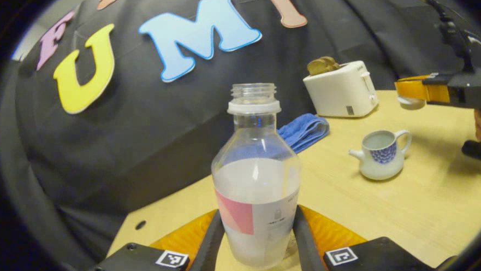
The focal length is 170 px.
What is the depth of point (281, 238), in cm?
11.0
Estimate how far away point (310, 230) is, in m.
0.094
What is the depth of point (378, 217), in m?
0.180
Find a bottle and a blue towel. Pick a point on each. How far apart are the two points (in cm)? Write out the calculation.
Bottle: at (256, 166), depth ≈ 9.4 cm
Blue towel: at (307, 129), depth ≈ 52.5 cm
Offset across the image ≈ 17.0 cm
Depth offset = 52.5 - 9.4 = 43.1 cm
Straight-line distance = √(offset across the image² + depth offset²) = √(17.0² + 43.1²) = 46.3 cm
